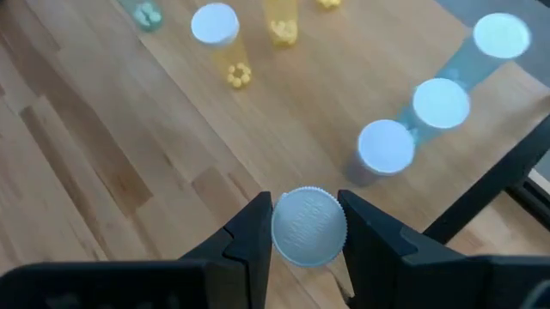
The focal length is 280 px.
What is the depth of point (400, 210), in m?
0.182
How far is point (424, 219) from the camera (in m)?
0.180
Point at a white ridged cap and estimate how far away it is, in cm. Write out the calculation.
Position in the image: (307, 225)
Edges: (308, 186), (308, 267)
Apparent span = 267 − 186 = 81 px
Physical span ≈ 2.6 cm
Distance from the camera = focal length × physical span ÷ apparent span = 280 × 2.6 ÷ 81 = 9.0 cm
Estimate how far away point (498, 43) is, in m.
0.138
